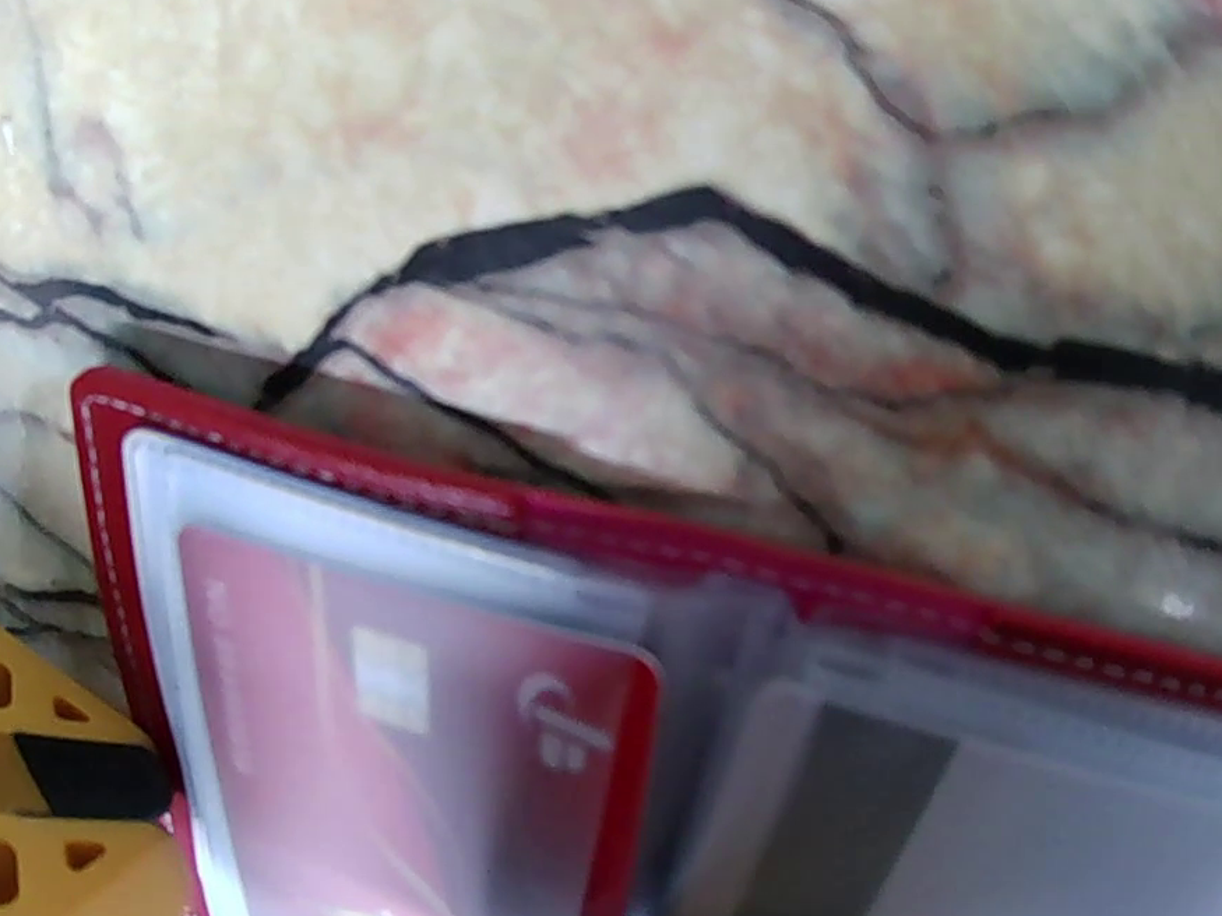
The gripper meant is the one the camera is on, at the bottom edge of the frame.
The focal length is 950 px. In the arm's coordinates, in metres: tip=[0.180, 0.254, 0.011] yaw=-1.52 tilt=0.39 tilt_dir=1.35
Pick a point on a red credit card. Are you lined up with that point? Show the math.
Red credit card: at (423, 758)
Spot straight below the gripper: (578, 895)
Gap right in the image ≈ -0.017 m
Gap up in the image ≈ 0.015 m
Image right, in the arm's axes = (cos(yaw), sin(yaw)) = (cos(-1.52), sin(-1.52)) = (0.051, -0.999)
Image up, in the arm's axes = (-sin(yaw), cos(yaw)) = (0.999, 0.051)
Move = gap right × image right + gap up × image up = -0.017 × (0.051, -0.999) + 0.015 × (0.999, 0.051) = (0.014, 0.018) m
Goal = tip + move = (0.180, 0.254) + (0.014, 0.018) = (0.194, 0.272) m
Length of the move = √(0.014² + 0.018²) = 0.023 m
Lined up (within 0.02 m)? 0.023 ≥ 0.02, so no
